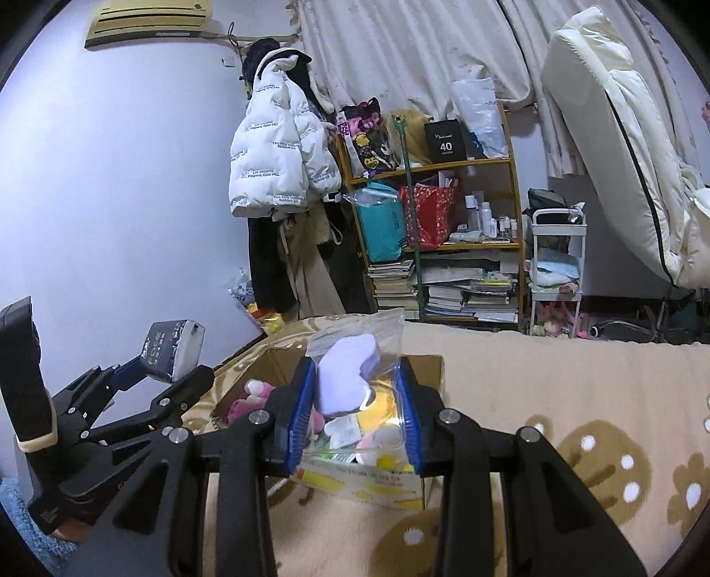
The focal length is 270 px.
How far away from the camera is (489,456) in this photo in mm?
61

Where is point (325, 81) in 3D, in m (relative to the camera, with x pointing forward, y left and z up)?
(1.057, 0.142, 1.063)

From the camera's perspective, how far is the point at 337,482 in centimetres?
22.2

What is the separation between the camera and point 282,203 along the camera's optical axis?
89.0cm

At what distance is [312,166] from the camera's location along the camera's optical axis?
3.160 feet

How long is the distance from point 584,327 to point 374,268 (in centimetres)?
102.0

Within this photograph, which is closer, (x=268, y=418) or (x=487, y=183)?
(x=268, y=418)

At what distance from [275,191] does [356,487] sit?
0.879 m

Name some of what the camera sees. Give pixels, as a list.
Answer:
- lilac sponge (346, 381)

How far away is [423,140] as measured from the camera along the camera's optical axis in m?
0.921

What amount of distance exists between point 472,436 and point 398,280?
3.657 feet

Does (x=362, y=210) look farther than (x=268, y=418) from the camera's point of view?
Yes

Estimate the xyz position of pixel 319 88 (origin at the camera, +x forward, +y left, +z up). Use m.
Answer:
(1.045, 0.166, 1.002)

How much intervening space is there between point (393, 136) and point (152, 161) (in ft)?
3.567

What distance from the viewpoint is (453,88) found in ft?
2.510

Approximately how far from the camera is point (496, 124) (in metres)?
0.736

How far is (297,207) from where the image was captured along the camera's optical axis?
0.956m

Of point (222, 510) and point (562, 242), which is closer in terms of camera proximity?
point (222, 510)
